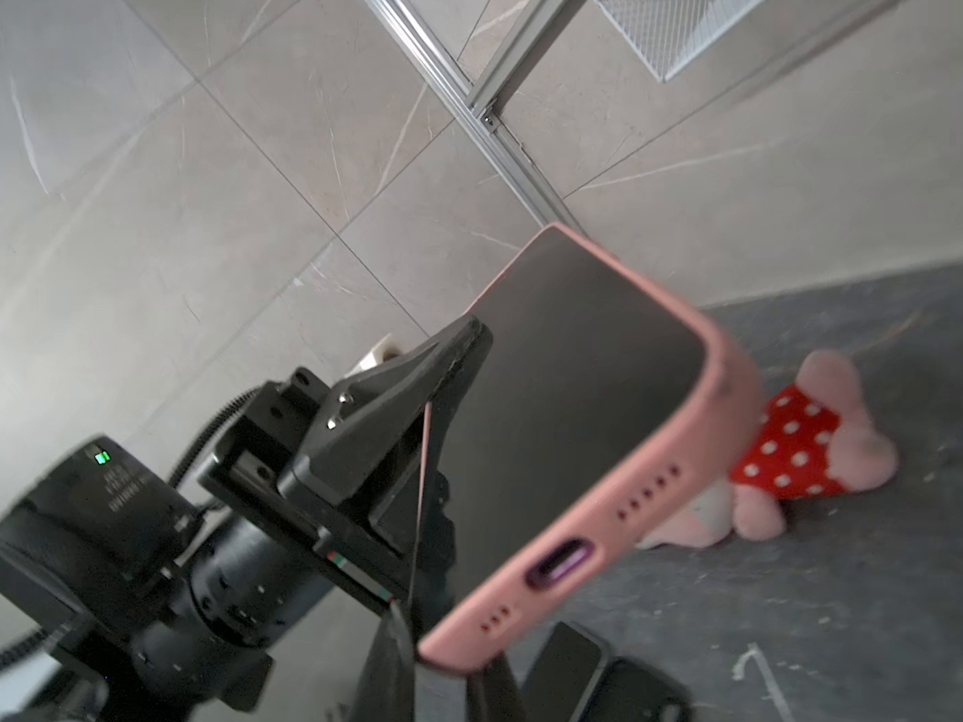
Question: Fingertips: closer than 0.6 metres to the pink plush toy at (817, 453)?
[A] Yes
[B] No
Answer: [A]

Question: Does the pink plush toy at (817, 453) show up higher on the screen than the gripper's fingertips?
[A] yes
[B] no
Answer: [A]

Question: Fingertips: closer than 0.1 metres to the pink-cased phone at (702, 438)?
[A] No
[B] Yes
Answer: [B]

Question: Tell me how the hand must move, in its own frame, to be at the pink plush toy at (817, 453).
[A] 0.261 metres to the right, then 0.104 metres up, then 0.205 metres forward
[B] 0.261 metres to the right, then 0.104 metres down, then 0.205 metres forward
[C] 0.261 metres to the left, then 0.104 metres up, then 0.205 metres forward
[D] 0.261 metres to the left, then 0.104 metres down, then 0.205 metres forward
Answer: [B]

